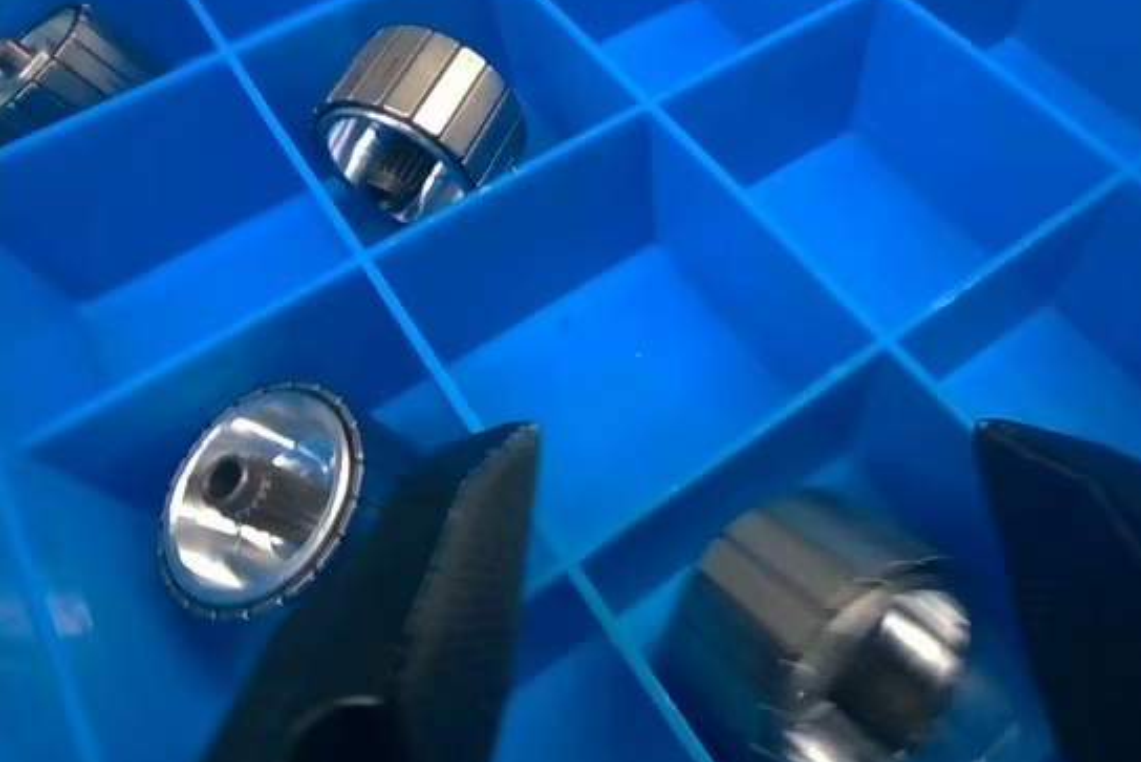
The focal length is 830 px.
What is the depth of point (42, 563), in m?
0.10
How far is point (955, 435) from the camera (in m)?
0.11
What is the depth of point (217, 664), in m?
0.12
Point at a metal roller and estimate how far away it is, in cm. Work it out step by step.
Location: (816, 651)
Edge pixels: (687, 590), (939, 709)
Size in pixels = √((939 − 687)² + (709 − 590)²) = 279 px
True size ≈ 3.6 cm
Distance = focal length × true size ÷ size in pixels = 830 × 3.6 ÷ 279 = 10.7 cm
